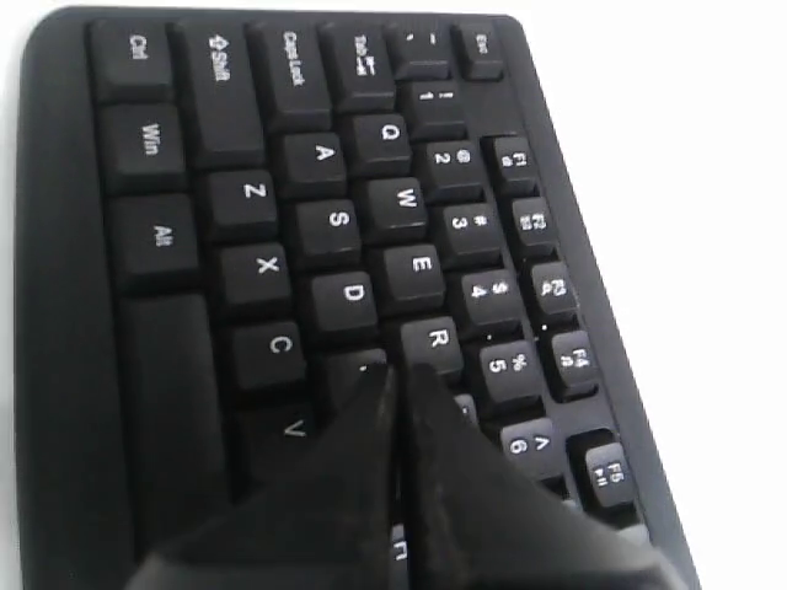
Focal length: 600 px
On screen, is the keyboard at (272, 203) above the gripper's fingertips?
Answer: yes
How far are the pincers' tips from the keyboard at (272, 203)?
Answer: 6.4cm
